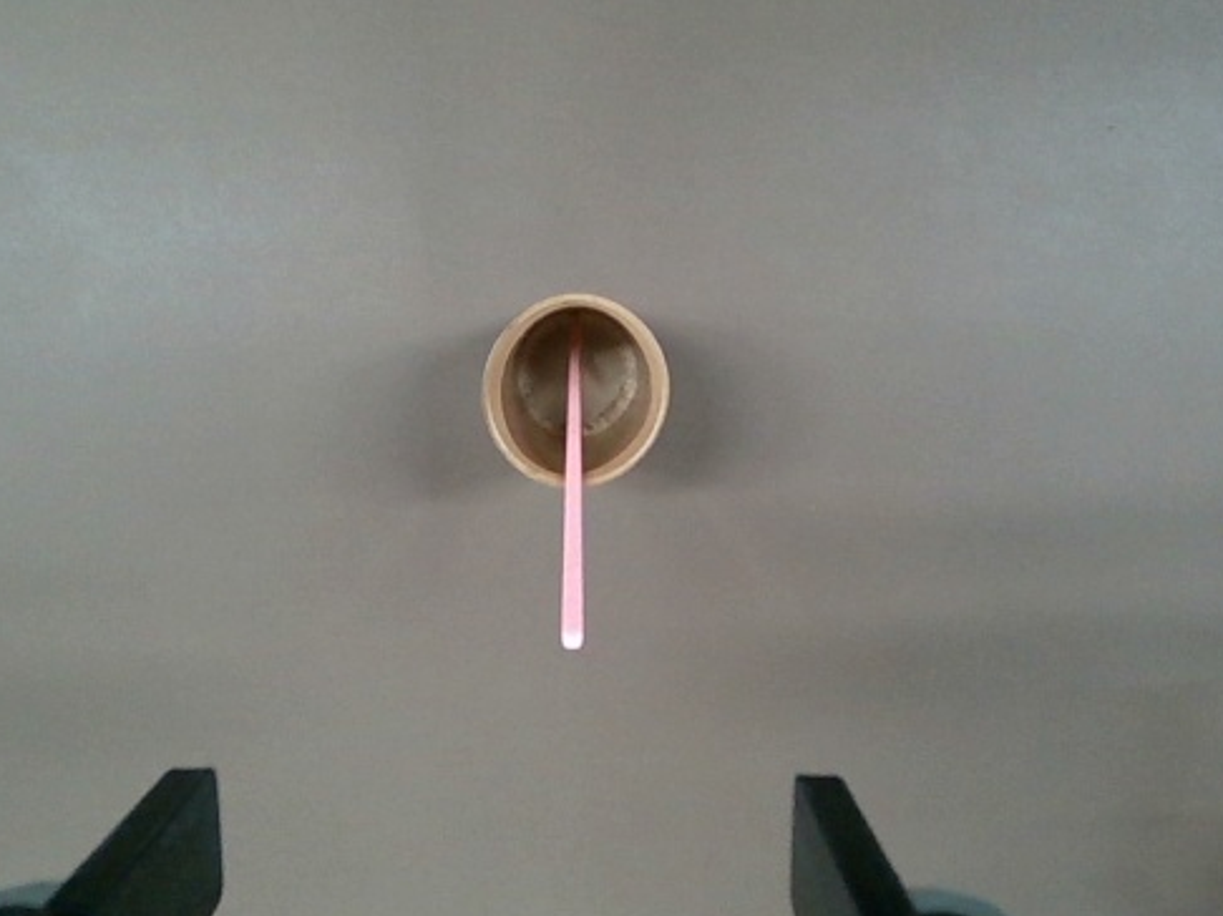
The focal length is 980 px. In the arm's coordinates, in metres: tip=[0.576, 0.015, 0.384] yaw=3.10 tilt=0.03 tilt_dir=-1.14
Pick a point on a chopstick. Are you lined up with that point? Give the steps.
Chopstick: pixel (575, 527)
Going straight down, the gripper lands at: (564, 489)
Offset right in the picture ≈ 0.008 m
Offset up in the picture ≈ 0.004 m
Picture right, in the arm's axes = (cos(yaw), sin(yaw)) = (cos(3.10), sin(3.10)) = (-0.999, 0.042)
Picture up, in the arm's axes = (-sin(yaw), cos(yaw)) = (-0.042, -0.999)
Move = offset right × picture right + offset up × picture up = 0.008 × (-0.999, 0.042) + 0.004 × (-0.042, -0.999) = (-0.008, -0.004) m
Target = tip + move = (0.576, 0.015) + (-0.008, -0.004) = (0.568, 0.011) m
Length of the move = √((-0.008)² + (-0.004)²) = 0.009 m
Lined up (within 0.02 m)? 0.009 < 0.02, so yes
